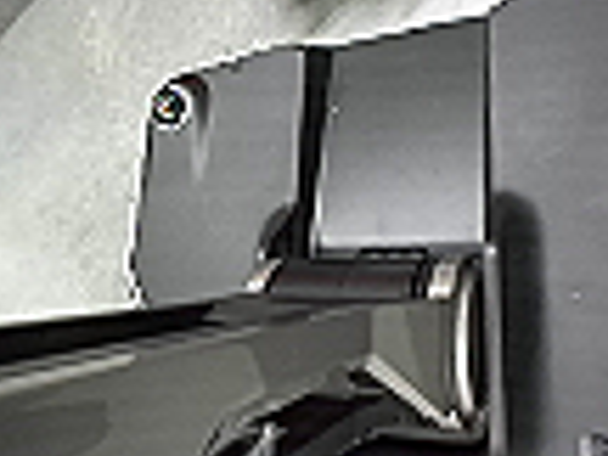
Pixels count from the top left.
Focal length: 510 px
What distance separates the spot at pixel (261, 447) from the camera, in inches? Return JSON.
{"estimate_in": 4.9}
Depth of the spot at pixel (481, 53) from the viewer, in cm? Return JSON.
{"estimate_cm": 47.8}
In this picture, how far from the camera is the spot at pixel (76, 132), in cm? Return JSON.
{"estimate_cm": 115.0}
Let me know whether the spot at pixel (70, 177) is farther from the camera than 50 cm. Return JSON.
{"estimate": true}
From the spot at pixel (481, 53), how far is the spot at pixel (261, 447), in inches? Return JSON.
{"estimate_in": 18.0}
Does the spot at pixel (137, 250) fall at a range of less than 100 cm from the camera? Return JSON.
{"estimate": true}
